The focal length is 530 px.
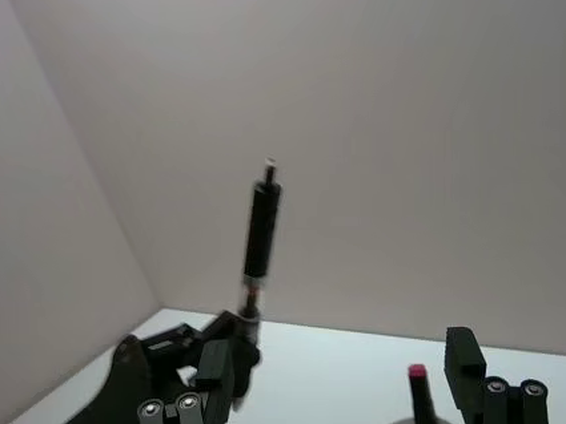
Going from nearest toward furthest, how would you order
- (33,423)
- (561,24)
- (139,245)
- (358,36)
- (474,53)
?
(561,24) < (474,53) < (358,36) < (33,423) < (139,245)

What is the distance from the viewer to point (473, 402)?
0.455 ft

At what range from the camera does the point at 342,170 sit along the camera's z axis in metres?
0.627

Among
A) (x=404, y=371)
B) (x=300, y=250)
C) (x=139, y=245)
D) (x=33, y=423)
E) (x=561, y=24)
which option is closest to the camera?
(x=561, y=24)

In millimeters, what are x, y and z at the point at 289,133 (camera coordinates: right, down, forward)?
(9, -97, 646)

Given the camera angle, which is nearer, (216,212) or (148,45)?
(148,45)

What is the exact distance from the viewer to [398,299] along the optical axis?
67.8cm

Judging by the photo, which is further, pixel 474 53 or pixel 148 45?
pixel 148 45

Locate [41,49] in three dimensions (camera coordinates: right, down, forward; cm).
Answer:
(-38.3, -26.0, 85.8)

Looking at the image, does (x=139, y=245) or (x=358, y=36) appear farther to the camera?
(x=139, y=245)

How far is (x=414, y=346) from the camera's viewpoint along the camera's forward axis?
672mm

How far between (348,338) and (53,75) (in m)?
0.628

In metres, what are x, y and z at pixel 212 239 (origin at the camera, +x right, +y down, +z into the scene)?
(-0.110, 0.044, 0.849)

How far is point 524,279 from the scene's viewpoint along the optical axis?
0.551 metres

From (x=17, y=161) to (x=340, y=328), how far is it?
0.583m

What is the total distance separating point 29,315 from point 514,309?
29.80 inches

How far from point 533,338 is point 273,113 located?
15.88 inches

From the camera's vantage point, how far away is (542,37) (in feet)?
1.387

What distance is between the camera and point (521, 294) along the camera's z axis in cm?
56.3

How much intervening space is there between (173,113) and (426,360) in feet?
1.551

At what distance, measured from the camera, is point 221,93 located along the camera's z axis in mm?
674

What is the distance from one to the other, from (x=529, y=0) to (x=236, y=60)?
34.0 centimetres

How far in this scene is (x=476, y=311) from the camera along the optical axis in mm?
612
